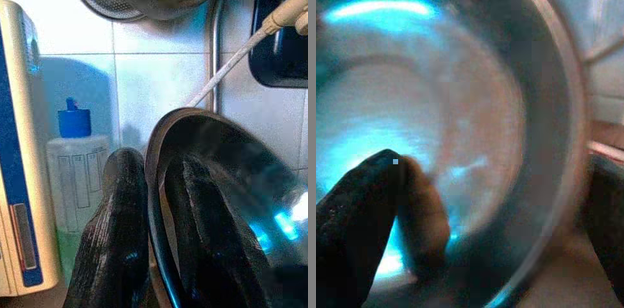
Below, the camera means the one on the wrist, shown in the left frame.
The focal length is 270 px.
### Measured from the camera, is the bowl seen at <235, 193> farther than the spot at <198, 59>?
no

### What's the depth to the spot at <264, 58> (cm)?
about 46.4 cm

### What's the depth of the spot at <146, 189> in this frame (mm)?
about 83 mm

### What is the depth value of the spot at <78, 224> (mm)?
about 254 mm

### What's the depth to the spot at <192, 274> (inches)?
about 2.6 in

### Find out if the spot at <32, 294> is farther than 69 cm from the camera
no

